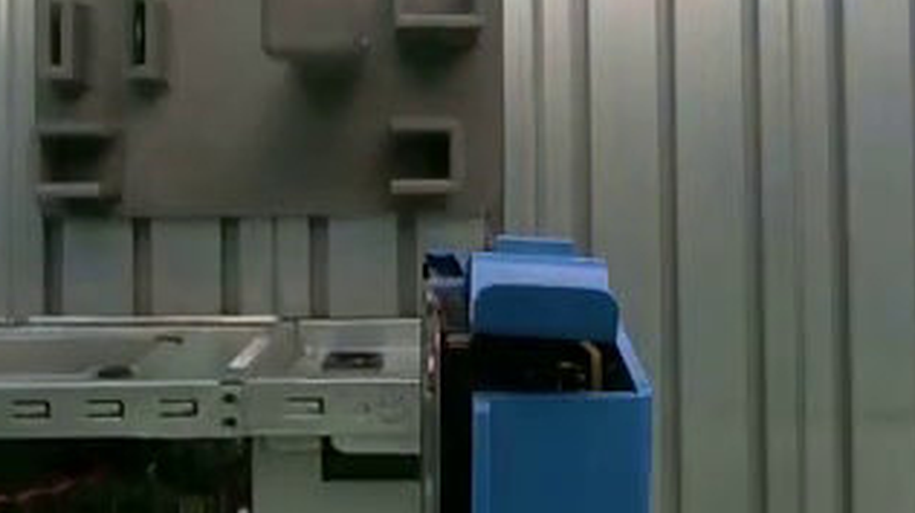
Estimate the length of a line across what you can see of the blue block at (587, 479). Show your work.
Real size ≈ 1.9 cm
Opposite edges: (473, 479), (650, 479)
Size in pixels = 650 - 473 = 177 px
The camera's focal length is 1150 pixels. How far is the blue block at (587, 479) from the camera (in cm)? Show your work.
Distance from the camera = focal length · real size / size in pixels = 1150 · 1.9 / 177 = 12.3 cm
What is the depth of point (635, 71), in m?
0.526
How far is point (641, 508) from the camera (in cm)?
12.1
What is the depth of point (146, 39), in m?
0.489
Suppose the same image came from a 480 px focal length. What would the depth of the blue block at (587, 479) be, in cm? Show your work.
Distance from the camera = focal length · real size / size in pixels = 480 · 1.9 / 177 = 5.2 cm
